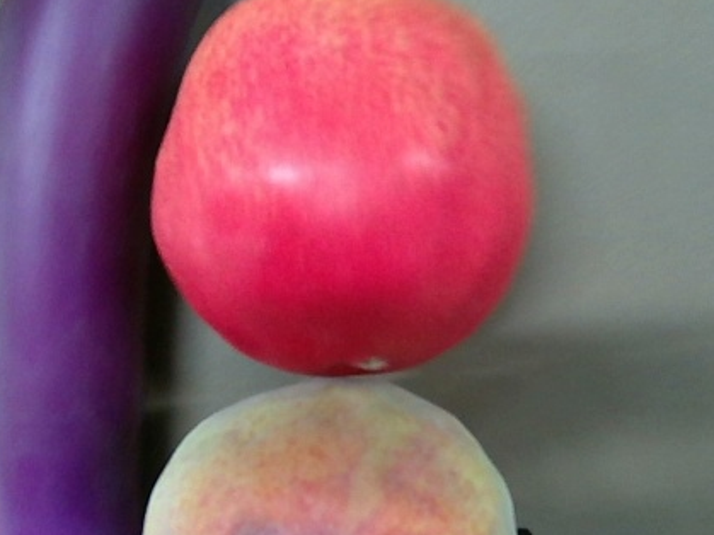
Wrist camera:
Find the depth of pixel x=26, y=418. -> 151 mm.
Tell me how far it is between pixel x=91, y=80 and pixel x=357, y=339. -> Looks like 83 mm.
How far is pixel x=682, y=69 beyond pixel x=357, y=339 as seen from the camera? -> That's about 51 mm.
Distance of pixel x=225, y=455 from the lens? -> It's roughly 112 mm from the lens.
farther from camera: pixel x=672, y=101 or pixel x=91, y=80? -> Pixel x=672, y=101 sits farther back.
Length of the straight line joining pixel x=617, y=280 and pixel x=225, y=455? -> Approximately 117 mm.
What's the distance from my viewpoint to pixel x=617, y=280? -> Estimated at 176 mm.
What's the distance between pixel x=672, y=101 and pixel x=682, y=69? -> About 9 mm, straight-line.
